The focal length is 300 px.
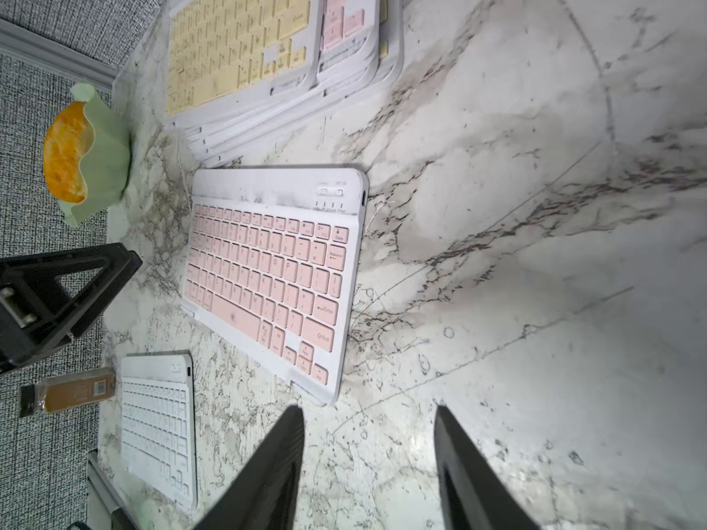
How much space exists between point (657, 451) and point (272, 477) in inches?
5.09

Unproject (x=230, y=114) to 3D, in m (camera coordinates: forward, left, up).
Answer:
(0.256, 0.104, 0.120)

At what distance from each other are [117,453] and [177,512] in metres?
0.25

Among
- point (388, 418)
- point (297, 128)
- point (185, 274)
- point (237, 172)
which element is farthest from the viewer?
point (185, 274)

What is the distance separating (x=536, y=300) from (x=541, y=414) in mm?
45

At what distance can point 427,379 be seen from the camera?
0.16 m

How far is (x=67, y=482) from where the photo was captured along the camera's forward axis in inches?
24.71

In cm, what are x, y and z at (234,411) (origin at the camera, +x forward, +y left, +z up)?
(28.8, 11.1, -12.8)

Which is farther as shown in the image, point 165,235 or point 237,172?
point 165,235

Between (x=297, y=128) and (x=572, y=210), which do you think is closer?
(x=572, y=210)

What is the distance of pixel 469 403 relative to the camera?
143 mm

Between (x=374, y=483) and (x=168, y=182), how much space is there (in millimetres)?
423

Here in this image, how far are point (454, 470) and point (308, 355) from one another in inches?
6.04

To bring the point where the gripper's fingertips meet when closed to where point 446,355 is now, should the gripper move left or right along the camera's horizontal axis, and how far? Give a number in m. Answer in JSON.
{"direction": "right", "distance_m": 0.042}

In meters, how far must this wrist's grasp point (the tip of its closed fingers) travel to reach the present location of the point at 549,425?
0.08

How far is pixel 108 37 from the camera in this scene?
59.6 cm

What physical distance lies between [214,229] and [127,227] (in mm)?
324

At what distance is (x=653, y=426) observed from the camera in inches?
3.95

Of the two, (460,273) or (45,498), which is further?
(45,498)

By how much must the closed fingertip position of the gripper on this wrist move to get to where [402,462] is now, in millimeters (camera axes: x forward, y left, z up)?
(71, -22, -54)

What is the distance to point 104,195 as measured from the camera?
0.51m

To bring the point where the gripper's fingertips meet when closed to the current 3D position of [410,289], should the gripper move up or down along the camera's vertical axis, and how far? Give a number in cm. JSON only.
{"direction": "up", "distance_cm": 3.6}

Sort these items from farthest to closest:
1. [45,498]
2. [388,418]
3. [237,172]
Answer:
[45,498] > [237,172] > [388,418]

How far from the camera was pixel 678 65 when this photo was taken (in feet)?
0.32

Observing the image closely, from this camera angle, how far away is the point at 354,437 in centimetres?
19.1

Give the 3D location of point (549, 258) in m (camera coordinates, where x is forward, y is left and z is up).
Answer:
(0.122, -0.084, 0.003)

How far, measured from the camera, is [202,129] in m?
0.29
